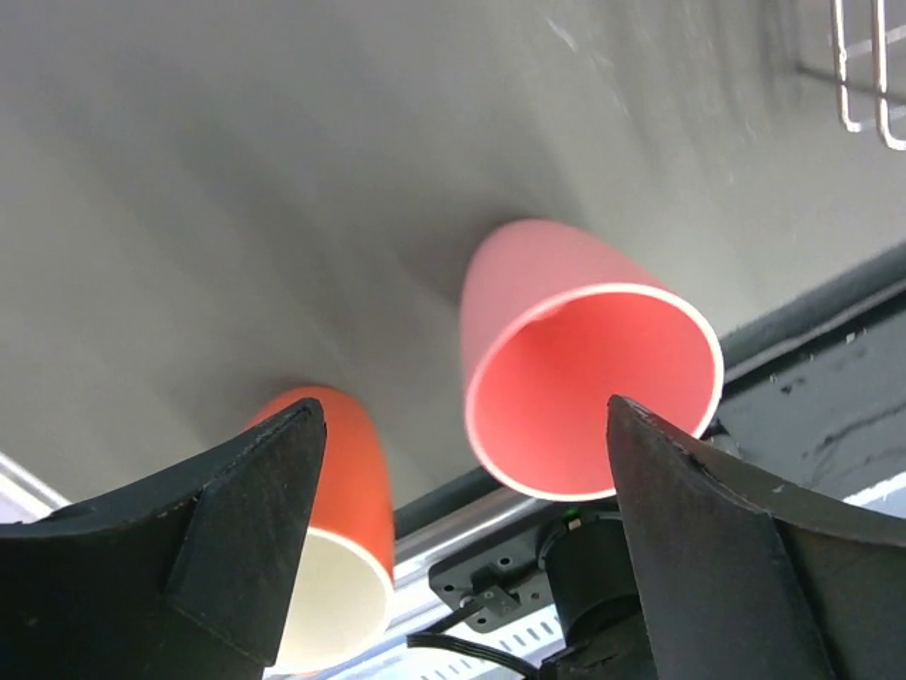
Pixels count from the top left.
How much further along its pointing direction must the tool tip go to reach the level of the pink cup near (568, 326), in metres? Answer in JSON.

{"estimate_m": 0.081}

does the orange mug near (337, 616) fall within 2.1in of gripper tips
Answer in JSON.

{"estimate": false}

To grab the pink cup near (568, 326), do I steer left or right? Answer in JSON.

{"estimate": "right"}

